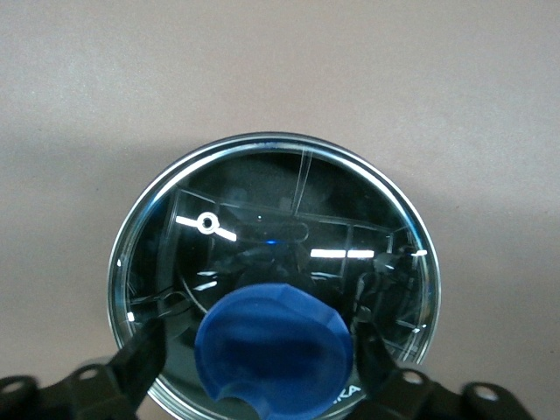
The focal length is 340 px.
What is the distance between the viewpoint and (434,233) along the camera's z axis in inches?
10.11

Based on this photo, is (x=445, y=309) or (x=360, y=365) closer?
(x=360, y=365)

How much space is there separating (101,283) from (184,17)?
20.5 centimetres

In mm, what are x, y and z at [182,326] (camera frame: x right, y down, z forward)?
(-58, 66, 196)

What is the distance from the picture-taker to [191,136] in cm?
24.4

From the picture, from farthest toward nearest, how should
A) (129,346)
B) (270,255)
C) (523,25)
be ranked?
(523,25) > (270,255) > (129,346)

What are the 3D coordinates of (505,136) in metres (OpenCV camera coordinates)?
(0.162, -0.056, 0.244)

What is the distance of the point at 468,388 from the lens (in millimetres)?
100

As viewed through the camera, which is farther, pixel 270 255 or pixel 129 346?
pixel 270 255

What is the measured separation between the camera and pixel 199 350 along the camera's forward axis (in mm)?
127

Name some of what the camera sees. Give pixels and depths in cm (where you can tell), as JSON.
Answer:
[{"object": "blue knob", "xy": [273, 345], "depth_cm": 13.1}, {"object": "glass lid", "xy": [272, 262]}]

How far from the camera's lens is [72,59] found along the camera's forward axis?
23.4 cm

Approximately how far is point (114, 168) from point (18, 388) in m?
0.180

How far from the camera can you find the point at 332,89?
0.782 feet

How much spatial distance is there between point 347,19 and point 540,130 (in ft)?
0.526

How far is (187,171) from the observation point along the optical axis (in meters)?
0.168

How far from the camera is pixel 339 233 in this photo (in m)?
0.197

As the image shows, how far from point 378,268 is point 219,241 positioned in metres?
0.092
